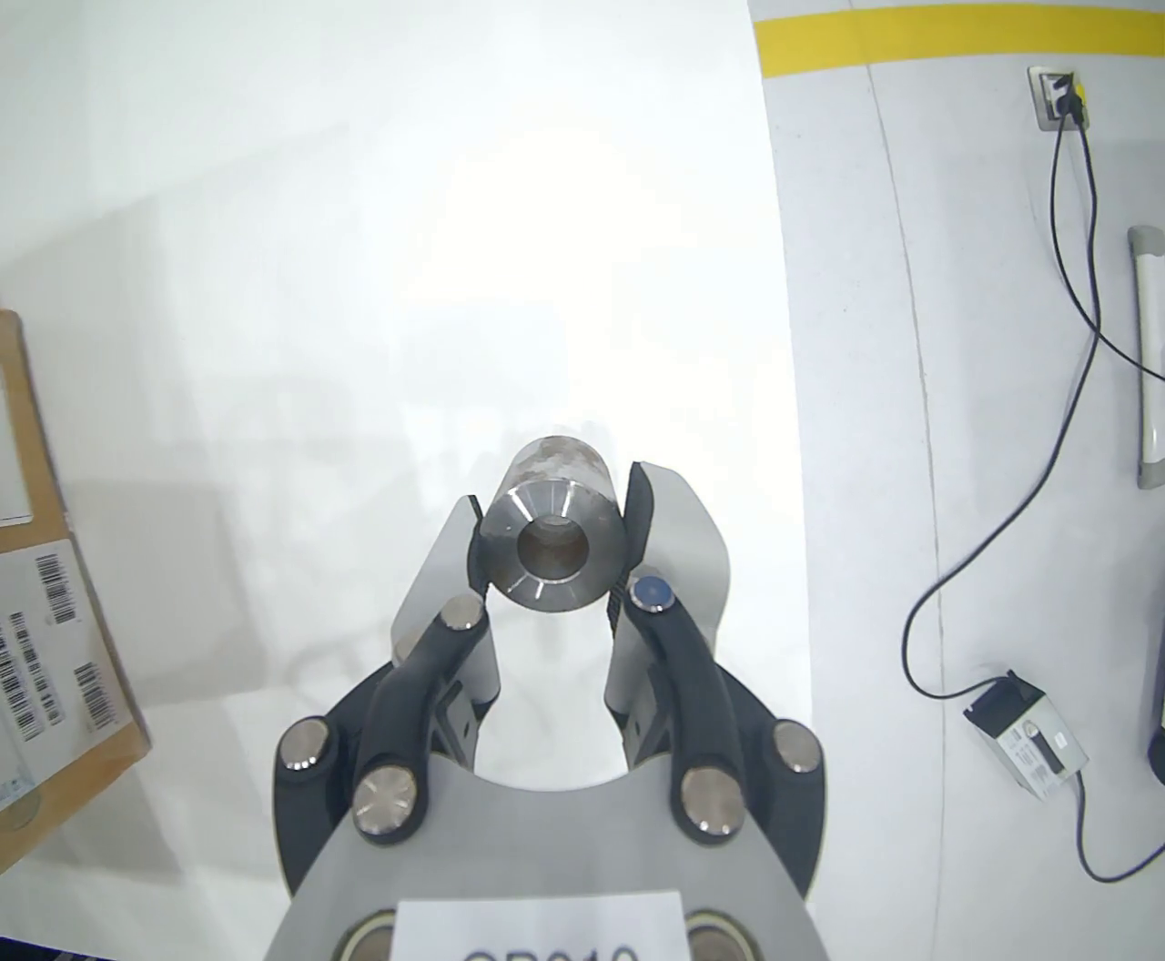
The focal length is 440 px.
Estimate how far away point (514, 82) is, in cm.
16.2
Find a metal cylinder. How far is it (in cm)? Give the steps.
Pixel: (552, 529)
Edge pixels: (481, 540), (618, 510)
Size in the image = √((618 - 481)² + (540 - 510)²) = 140 px
Physical size ≈ 3.3 cm
Depth = focal length · physical size / size in the image = 440 · 3.3 / 140 = 10.4 cm
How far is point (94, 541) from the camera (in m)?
0.198
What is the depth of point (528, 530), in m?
0.104
